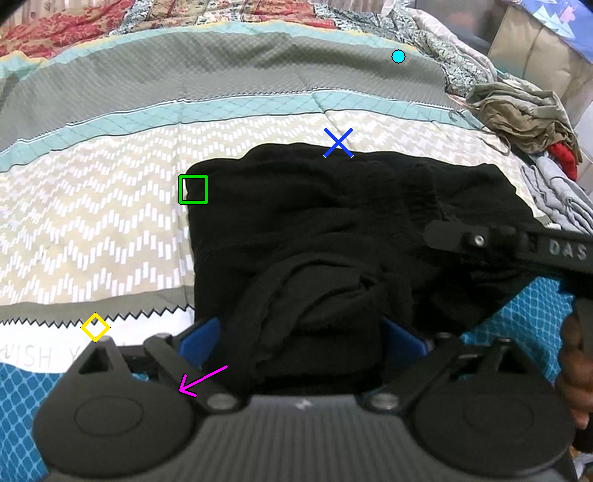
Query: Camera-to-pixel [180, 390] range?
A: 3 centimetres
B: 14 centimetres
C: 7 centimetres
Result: C
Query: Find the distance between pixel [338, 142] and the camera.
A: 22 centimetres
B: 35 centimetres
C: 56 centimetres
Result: B
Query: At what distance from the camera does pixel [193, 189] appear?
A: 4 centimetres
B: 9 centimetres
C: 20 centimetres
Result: C
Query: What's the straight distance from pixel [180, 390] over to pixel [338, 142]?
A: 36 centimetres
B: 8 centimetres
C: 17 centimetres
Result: A
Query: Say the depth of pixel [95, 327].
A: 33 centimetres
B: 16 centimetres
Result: B
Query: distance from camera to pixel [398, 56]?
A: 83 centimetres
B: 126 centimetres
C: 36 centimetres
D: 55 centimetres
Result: D
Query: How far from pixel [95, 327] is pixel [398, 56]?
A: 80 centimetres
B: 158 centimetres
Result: A
